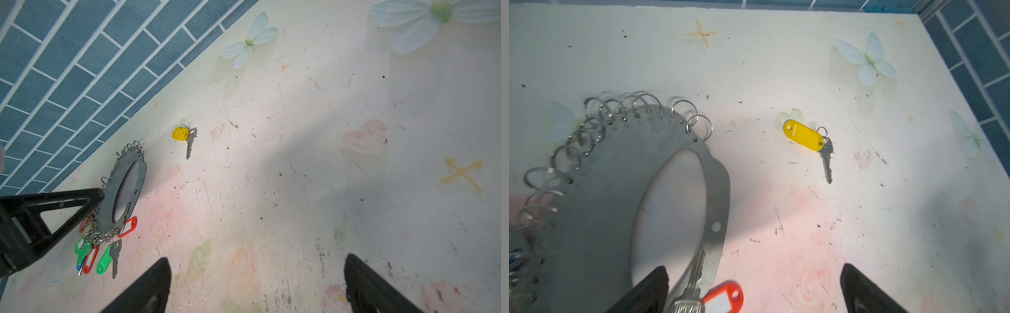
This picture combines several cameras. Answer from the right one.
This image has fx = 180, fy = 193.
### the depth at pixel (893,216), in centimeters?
21.4

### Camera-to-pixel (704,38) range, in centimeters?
19.9

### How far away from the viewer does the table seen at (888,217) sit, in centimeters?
21.1

